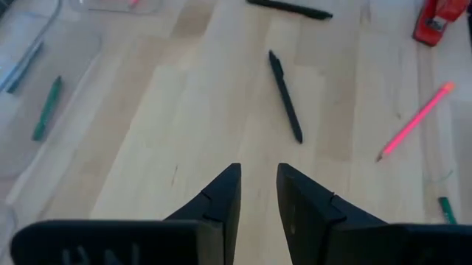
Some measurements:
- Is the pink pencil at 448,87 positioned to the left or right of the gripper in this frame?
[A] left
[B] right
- [B] right
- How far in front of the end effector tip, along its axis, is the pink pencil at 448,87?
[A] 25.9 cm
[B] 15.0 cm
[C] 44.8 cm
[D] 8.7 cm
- [A] 25.9 cm
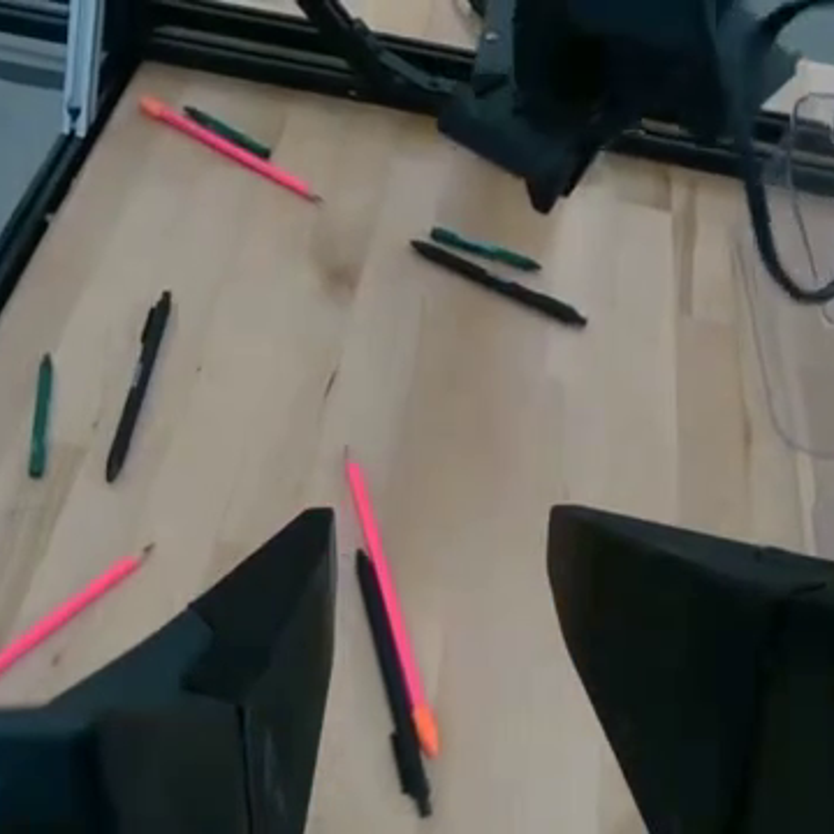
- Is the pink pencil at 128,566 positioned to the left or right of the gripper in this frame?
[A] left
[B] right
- [A] left
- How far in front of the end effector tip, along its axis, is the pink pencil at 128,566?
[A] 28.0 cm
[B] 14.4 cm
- [A] 28.0 cm
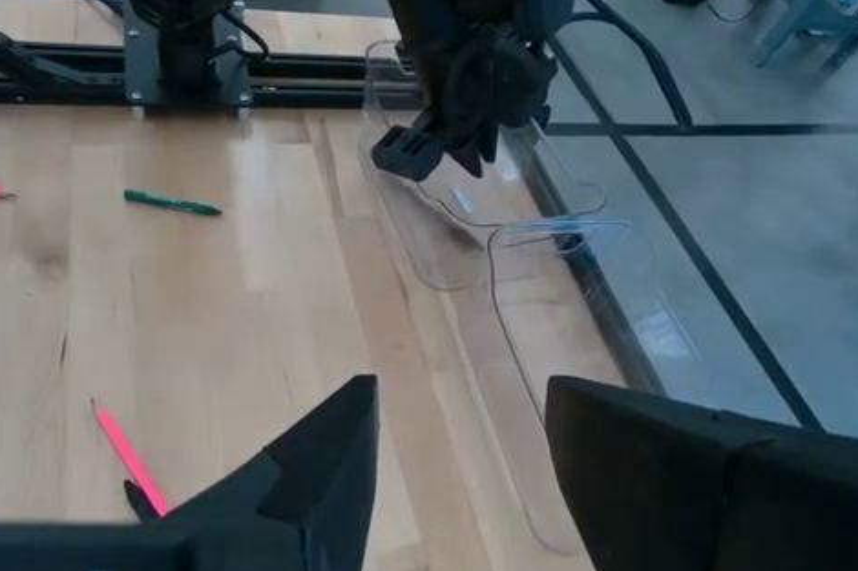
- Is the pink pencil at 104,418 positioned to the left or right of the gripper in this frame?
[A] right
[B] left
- [B] left
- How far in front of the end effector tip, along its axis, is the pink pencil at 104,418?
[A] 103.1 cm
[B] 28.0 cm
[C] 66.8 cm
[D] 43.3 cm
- [B] 28.0 cm
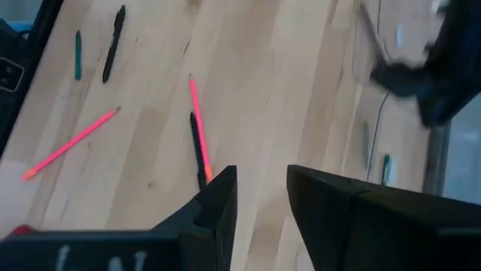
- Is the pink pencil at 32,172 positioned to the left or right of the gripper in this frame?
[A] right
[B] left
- [B] left
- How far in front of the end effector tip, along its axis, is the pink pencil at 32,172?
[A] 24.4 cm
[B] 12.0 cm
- [A] 24.4 cm
